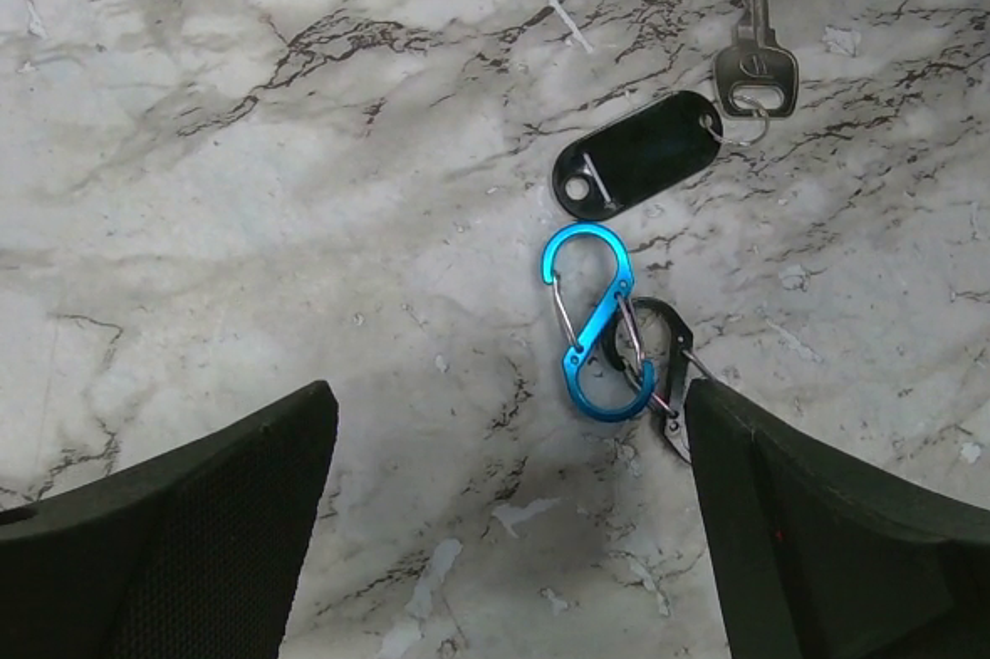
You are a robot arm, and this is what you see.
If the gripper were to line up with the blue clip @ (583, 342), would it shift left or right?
Hmm, right.

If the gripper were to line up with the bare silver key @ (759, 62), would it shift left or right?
Hmm, right.

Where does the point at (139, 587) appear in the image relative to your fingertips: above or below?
The point at (139, 587) appears below the fingertips in the image.

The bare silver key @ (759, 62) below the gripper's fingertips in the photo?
No.

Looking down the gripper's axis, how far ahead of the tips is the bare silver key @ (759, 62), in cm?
That'd be 8.5 cm.

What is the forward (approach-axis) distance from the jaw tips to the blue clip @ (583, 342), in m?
0.021 m.

